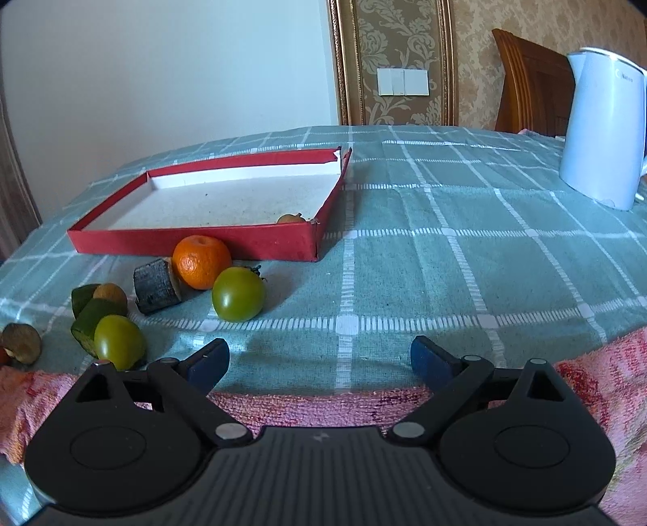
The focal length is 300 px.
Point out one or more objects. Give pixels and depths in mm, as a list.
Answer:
- pink towel (323, 405): 126 mm

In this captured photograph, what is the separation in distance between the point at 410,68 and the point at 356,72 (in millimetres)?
177

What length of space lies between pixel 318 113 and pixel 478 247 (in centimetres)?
80.7

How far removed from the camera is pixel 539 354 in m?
0.135

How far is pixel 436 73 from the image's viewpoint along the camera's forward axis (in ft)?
2.481

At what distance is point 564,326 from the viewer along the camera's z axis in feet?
0.479

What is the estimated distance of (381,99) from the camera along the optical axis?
78.8 cm

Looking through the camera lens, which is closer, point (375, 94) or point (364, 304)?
point (364, 304)

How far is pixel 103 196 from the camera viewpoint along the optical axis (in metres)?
0.471

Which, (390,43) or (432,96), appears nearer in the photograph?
(390,43)

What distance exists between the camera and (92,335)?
0.150 metres

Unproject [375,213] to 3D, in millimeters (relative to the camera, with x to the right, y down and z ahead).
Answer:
(53, -54, 281)

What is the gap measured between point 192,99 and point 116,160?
0.332 meters

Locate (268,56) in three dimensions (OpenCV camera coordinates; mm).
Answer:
(-155, -634, 730)

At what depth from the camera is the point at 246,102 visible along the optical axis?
80.2 centimetres

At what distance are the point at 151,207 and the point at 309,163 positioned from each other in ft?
0.714

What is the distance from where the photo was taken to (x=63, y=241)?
0.334 m

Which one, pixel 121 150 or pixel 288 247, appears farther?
pixel 121 150
